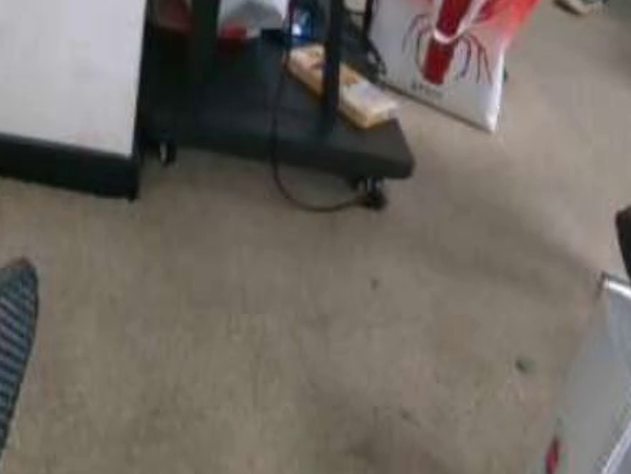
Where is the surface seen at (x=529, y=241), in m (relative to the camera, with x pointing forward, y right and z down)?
(1.164, 0.347, 0.005)

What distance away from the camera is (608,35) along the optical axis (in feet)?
7.29

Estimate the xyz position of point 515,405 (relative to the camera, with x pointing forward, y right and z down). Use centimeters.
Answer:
(87.4, 24.1, 15.3)

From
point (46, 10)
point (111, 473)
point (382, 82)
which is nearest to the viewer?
point (111, 473)

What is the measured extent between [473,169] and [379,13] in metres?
0.31

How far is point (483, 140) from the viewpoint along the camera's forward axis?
140.1 cm

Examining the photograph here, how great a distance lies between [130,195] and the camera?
0.93 meters

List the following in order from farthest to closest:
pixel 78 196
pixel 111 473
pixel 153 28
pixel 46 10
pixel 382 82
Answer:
pixel 382 82 > pixel 153 28 > pixel 78 196 > pixel 46 10 > pixel 111 473

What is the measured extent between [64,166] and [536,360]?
651mm

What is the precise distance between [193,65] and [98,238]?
250mm

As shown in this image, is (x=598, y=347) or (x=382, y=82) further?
(x=382, y=82)

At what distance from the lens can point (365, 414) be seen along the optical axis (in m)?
0.79

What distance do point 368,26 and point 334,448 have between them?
876 millimetres

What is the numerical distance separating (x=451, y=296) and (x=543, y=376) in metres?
0.14

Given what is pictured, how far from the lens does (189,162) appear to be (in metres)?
1.04

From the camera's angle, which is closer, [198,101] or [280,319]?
[280,319]

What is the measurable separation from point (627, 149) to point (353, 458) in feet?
3.62

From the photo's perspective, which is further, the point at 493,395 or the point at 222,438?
the point at 493,395

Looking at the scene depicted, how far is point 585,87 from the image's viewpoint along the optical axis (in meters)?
1.80

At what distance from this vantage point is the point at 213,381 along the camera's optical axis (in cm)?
75.5

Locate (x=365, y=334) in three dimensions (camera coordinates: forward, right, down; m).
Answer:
(0.882, 0.062, 0.091)

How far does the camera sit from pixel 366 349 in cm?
86.6

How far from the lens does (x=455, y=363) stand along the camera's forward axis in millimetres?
899
